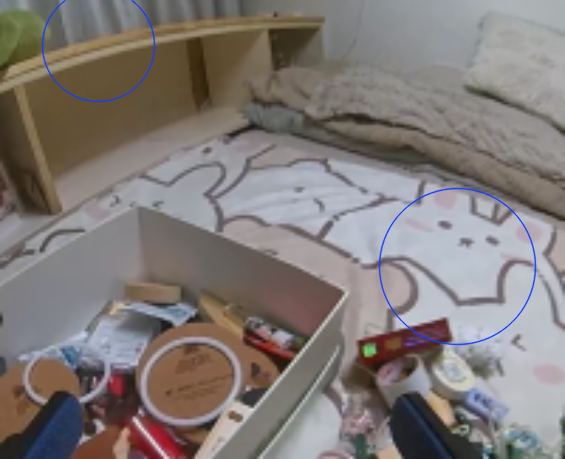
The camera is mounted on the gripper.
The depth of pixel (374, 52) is 44.1in.
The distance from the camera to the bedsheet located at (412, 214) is 23.5in.
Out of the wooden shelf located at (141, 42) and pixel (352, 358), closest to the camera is pixel (352, 358).
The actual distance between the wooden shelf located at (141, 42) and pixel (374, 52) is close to 31.8in.
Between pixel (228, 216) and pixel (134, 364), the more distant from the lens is pixel (228, 216).
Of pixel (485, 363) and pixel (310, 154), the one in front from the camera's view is pixel (485, 363).
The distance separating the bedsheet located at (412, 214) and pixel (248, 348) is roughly 16.3in.
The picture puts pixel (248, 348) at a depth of 11.6in.
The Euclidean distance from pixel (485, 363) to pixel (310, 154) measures 22.4in.
